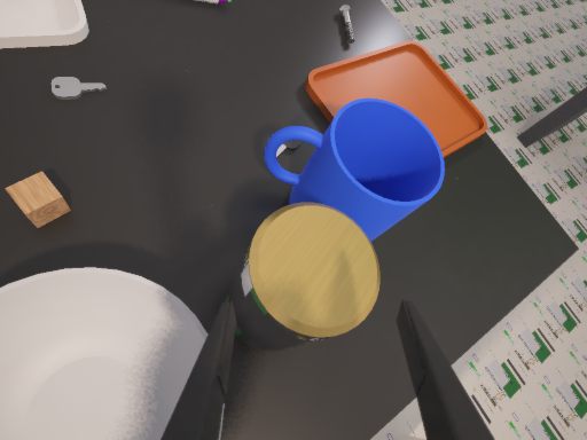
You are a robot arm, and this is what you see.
(1) Operator question: is the bolt at x=347, y=22 on the right of the gripper?
Solution: yes
(2) how far is the spot at pixel x=375, y=147 off the gripper centerline, left or right?
Solution: 62 millimeters right
(3) tool tip to the cube at x=38, y=198, distance please
Solution: approx. 215 millimeters
